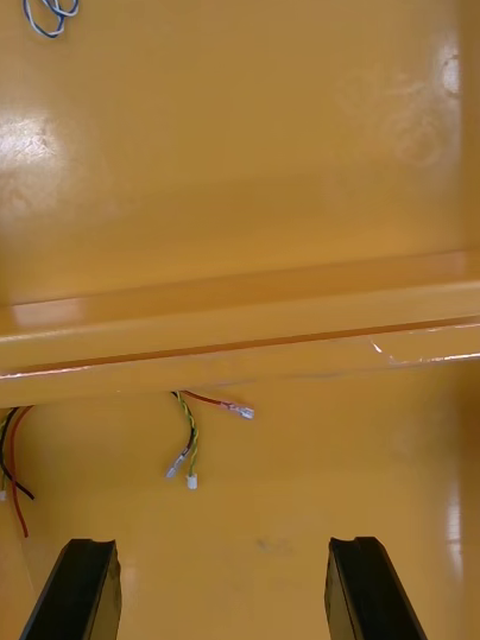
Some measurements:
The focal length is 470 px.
Prompt: Find the distance between the spot at (189,233) and the camera.
A) 12.7 centimeters B) 24.8 centimeters C) 94.3 centimeters D) 48.3 centimeters
Response: B

Prompt: distance the spot at (428,152) and the spot at (87,419)
A) 44.9 centimeters B) 23.6 centimeters
Response: B

Prompt: Tell me how far it is between the spot at (315,580) and the spot at (189,233).
A) 42.4 centimeters B) 22.8 centimeters C) 12.3 centimeters D) 6.6 centimeters
Response: B

